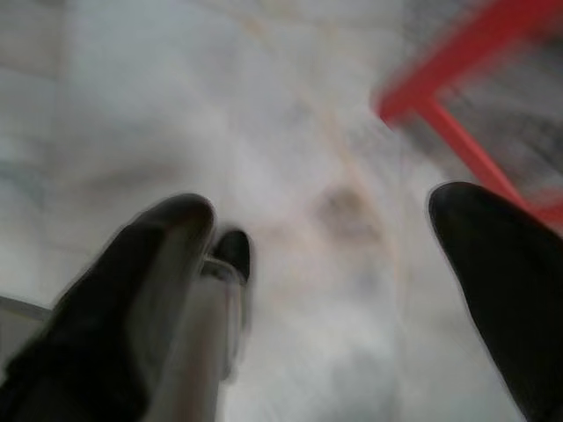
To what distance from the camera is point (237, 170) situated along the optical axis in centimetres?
64.7

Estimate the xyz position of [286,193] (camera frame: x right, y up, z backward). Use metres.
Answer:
(0.010, 0.019, -0.646)

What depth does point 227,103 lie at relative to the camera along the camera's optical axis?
2.134 ft

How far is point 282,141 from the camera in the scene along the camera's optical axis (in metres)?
0.648

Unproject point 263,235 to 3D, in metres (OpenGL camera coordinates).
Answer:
(-0.031, -0.055, -0.643)

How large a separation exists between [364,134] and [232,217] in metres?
0.283

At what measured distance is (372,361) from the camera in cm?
63.6

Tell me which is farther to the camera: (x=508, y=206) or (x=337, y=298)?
(x=337, y=298)

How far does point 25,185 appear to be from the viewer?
2.148 feet

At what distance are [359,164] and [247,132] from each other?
211mm

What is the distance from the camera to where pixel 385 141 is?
2.146 feet

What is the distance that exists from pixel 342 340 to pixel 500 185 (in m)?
0.362

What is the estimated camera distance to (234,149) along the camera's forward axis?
64.8cm

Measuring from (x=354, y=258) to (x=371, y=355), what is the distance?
0.575 feet

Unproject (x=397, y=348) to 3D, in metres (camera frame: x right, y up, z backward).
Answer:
(0.209, -0.259, -0.639)

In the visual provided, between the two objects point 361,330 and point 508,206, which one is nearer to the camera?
point 508,206

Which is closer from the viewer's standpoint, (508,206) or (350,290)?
(508,206)

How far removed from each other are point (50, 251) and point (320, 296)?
491mm

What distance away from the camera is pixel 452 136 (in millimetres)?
551

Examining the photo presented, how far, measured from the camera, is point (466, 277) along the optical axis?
0.281 ft

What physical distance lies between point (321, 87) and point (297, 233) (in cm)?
26.9
